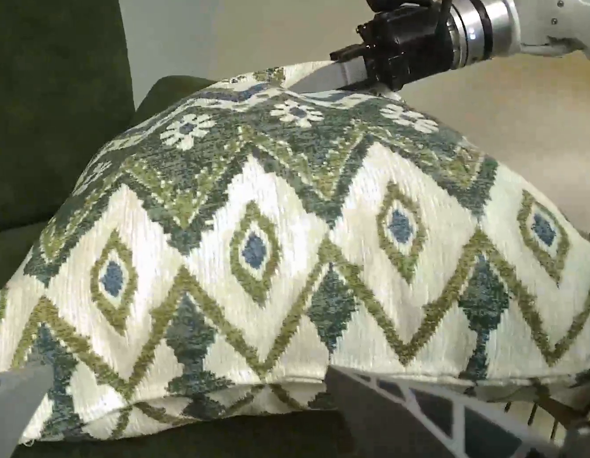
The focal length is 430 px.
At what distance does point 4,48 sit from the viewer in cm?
51.8

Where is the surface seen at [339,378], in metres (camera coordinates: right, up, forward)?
(0.012, -0.038, 0.113)

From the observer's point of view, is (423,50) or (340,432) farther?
(423,50)

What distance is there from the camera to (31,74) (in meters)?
0.559

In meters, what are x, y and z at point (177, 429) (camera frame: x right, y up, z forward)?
(-0.086, -0.156, 0.313)

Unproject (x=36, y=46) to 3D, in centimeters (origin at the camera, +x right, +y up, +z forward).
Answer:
(-37.3, 28.2, 57.0)

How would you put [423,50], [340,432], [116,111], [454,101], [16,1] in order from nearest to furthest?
[340,432] → [423,50] → [16,1] → [116,111] → [454,101]

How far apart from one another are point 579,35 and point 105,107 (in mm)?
665

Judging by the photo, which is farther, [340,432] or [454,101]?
[454,101]

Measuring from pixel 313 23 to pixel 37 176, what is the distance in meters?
1.294

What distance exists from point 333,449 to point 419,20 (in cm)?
41.3

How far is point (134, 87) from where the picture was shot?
137.7 cm

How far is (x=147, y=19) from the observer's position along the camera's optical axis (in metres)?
1.318

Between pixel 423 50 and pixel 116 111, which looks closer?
pixel 423 50

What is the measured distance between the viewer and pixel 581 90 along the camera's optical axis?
4.340 ft

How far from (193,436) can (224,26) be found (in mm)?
1717

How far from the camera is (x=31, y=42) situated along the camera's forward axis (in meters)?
0.562

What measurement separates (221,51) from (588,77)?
4.190 feet

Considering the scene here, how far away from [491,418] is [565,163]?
1546mm

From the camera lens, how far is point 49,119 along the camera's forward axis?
0.593 metres

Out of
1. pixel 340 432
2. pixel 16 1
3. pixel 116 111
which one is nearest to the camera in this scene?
pixel 340 432

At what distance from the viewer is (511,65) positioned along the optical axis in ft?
4.554

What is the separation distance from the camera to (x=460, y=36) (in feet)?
1.473
